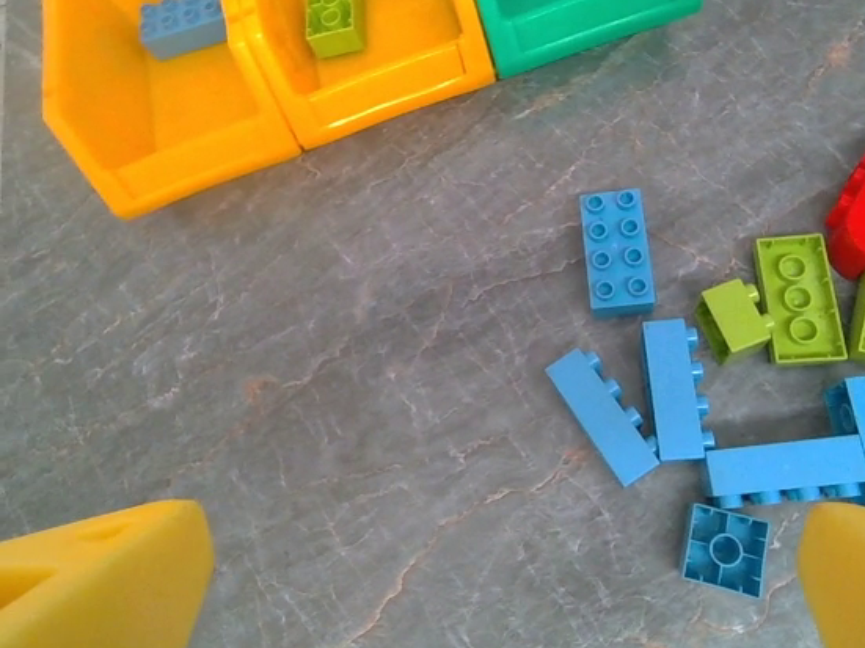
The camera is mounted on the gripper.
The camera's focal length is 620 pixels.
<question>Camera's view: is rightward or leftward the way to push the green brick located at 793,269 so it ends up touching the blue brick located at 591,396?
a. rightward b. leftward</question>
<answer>b. leftward</answer>
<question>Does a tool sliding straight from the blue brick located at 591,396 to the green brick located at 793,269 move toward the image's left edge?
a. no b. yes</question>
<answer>a. no</answer>
